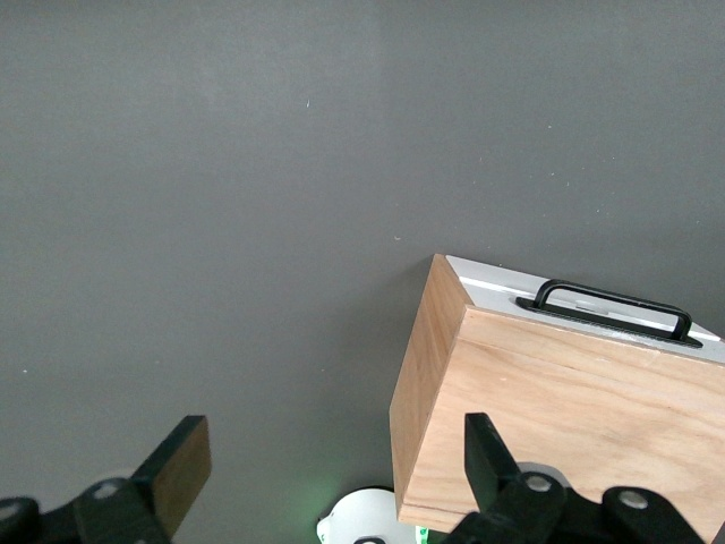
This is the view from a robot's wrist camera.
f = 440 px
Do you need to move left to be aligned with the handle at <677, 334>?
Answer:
nope
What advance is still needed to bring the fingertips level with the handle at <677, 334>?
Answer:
29.1 cm
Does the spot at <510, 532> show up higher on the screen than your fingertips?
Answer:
nope
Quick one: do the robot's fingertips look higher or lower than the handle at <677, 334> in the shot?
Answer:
lower
